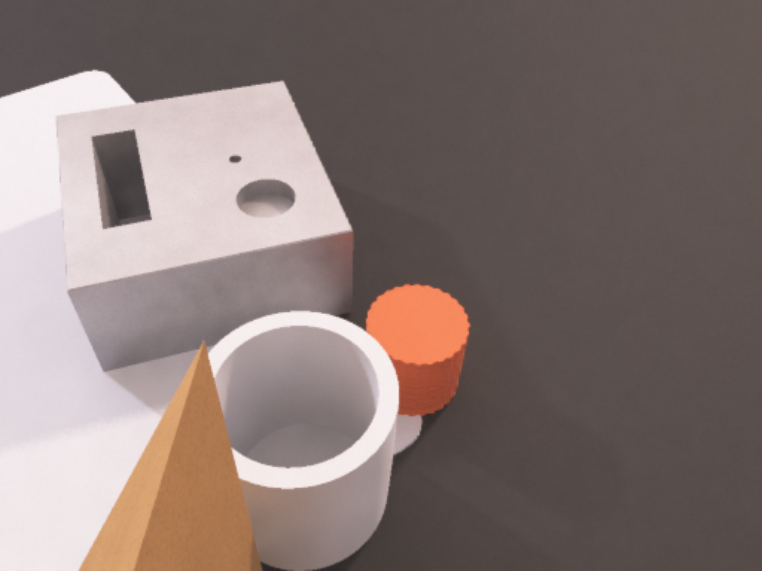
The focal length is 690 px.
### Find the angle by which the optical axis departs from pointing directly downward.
42 deg.

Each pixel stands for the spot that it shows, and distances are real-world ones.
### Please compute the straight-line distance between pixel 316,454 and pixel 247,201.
8.9 cm.

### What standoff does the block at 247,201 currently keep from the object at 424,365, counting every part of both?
1.9 cm.

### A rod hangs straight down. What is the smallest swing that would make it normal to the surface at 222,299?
90 deg.

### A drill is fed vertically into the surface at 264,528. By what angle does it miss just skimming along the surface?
1 deg.

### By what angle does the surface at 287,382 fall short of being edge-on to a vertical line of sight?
1 deg.

